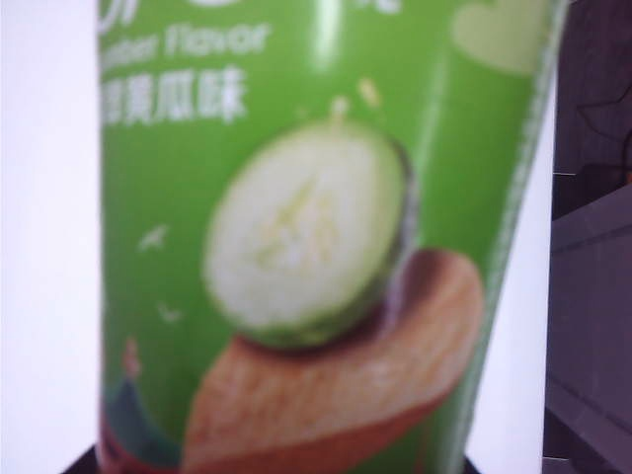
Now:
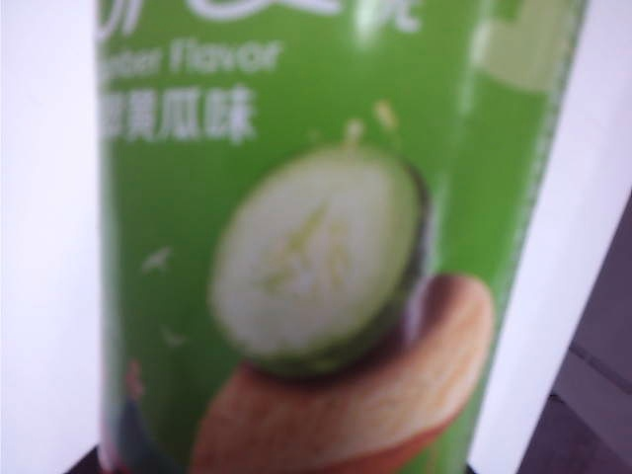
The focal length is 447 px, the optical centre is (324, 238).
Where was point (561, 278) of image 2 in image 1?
[533, 339]
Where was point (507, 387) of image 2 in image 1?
[513, 441]
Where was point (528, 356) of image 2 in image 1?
[525, 410]
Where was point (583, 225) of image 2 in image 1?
[538, 292]
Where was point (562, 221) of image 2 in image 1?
[519, 293]
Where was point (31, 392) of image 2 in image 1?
out of view
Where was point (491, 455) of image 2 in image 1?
out of view
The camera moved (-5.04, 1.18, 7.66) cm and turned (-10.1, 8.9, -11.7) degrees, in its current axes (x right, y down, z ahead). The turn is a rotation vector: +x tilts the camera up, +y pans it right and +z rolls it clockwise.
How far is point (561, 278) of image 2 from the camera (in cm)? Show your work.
Match in image 1: (533, 339)
Lens distortion: small
Corrected for the turn = (533, 339) rotated by (10.1, -8.9, 11.7) degrees = (434, 286)
Disparity in x = 434 − 561 = -127 px
Pixels from centre = 434 − 324 = 110 px
Depth = (focal length × move right − pixels from centre × move ahead) / disparity = (447 × (-5.04) − 110 × 7.66) / (-127) = (-2252.88 − 842.6) / (-127) = -3095.48 / (-127) = 24.4 cm
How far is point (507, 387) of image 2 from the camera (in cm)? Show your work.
Match in image 1: (513, 441)
Lens distortion: small
Corrected for the turn = (513, 441) rotated by (10.1, -8.9, 11.7) degrees = (395, 369)
Disparity in x = 395 − 507 = -112 px
Pixels from centre = 395 − 324 = 71 px
Depth = (focal length × move right − pixels from centre × move ahead) / disparity = (447 × (-5.04) − 71 × 7.66) / (-112) = (-2252.88 − 543.86) / (-112) = -2796.74 / (-112) = 25.0 cm
